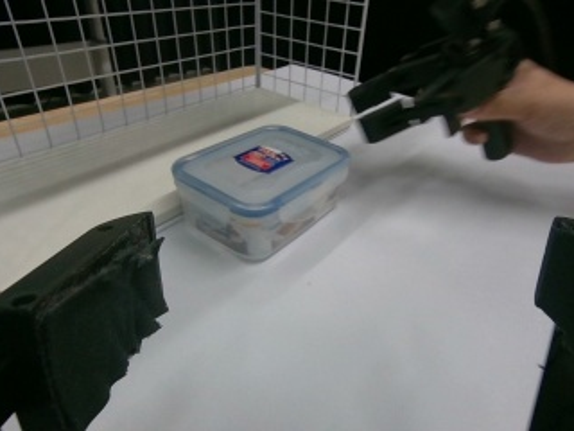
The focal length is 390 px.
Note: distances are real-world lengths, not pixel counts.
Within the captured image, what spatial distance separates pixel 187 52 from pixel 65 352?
545 millimetres

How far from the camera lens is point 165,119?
0.44 metres

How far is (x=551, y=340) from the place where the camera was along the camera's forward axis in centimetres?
23.1

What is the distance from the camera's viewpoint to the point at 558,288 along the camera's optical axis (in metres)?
0.08

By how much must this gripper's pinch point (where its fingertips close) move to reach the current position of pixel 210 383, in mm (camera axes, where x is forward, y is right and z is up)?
(89, -56, -79)

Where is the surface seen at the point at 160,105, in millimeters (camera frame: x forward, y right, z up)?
(480, -152, 133)

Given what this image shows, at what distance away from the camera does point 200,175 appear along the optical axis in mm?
275

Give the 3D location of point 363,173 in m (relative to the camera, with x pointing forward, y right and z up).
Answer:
(0.396, 0.079, 0.043)

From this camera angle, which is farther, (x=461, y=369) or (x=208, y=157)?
(x=208, y=157)

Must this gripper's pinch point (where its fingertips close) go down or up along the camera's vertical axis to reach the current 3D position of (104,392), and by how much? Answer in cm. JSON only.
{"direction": "down", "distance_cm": 2.4}

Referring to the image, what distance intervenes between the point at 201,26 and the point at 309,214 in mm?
375

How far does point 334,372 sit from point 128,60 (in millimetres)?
439

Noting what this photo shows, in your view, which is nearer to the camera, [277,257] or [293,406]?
[293,406]

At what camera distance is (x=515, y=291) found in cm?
26.6

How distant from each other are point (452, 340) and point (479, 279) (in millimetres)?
67

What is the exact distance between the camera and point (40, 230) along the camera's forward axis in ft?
0.90

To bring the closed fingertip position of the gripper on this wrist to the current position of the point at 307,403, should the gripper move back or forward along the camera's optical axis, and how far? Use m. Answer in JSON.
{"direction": "forward", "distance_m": 0.082}

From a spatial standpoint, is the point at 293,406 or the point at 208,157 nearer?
the point at 293,406

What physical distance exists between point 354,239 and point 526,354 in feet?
0.45

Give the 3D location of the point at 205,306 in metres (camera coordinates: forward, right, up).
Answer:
(0.244, -0.050, -0.056)

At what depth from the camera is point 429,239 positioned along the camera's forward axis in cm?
31.0

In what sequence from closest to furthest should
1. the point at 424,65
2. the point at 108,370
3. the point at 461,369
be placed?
1. the point at 108,370
2. the point at 461,369
3. the point at 424,65

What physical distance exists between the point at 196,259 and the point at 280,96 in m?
0.32

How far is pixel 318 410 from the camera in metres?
0.19

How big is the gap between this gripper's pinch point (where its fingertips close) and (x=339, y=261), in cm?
17.5

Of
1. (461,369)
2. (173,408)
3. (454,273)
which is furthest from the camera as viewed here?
(454,273)

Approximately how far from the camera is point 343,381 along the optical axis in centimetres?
20.5
